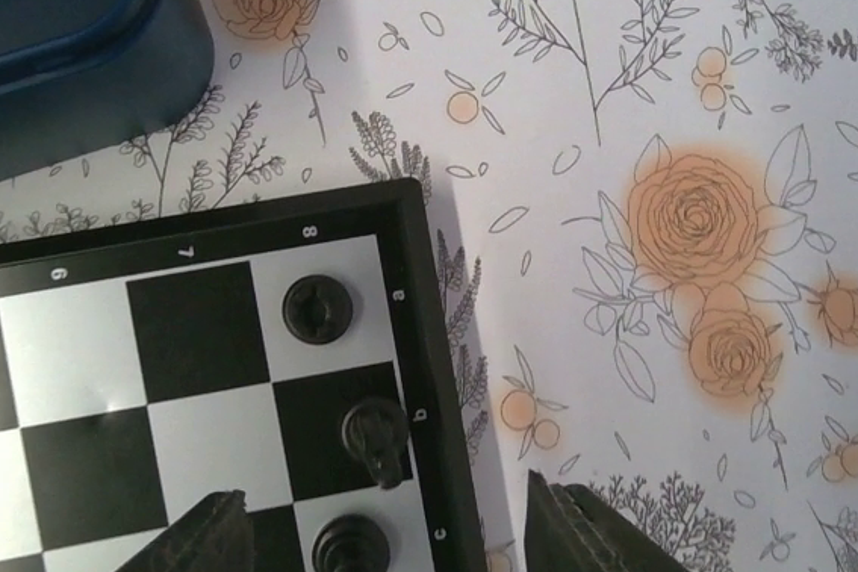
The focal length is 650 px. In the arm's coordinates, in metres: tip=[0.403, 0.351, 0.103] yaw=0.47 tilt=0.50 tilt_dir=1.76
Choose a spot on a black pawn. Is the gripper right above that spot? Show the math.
Black pawn: at (348, 550)
Going straight down, the gripper lands at: (368, 442)
Gap right in the picture ~ -0.005 m
Gap up in the picture ~ -0.027 m
Picture right, in the arm's axes = (cos(yaw), sin(yaw)) = (cos(0.47), sin(0.47)) = (0.892, 0.453)
Picture up, in the arm's axes = (-sin(yaw), cos(yaw)) = (-0.453, 0.892)
Move = gap right * picture right + gap up * picture up = -0.005 * (0.892, 0.453) + (-0.027) * (-0.453, 0.892) = (0.008, -0.026) m
Target = tip + move = (0.403, 0.351) + (0.008, -0.026) = (0.411, 0.325) m
Length of the move = sqrt(0.008**2 + (-0.026)**2) = 0.027 m
Lined up (within 0.02 m)? 0.027 >= 0.02, so no
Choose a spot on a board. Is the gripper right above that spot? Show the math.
Board: at (11, 395)
Going straight down, the gripper lands at: (368, 442)
Gap right in the picture ~ -0.088 m
Gap up in the picture ~ 0.012 m
Picture right, in the arm's axes = (cos(yaw), sin(yaw)) = (cos(0.47), sin(0.47)) = (0.892, 0.453)
Picture up, in the arm's axes = (-sin(yaw), cos(yaw)) = (-0.453, 0.892)
Move = gap right * picture right + gap up * picture up = -0.088 * (0.892, 0.453) + 0.012 * (-0.453, 0.892) = (-0.084, -0.029) m
Target = tip + move = (0.403, 0.351) + (-0.084, -0.029) = (0.319, 0.322) m
Length of the move = sqrt((-0.084)**2 + (-0.029)**2) = 0.089 m
Lined up (within 0.02 m)? 0.089 >= 0.02, so no
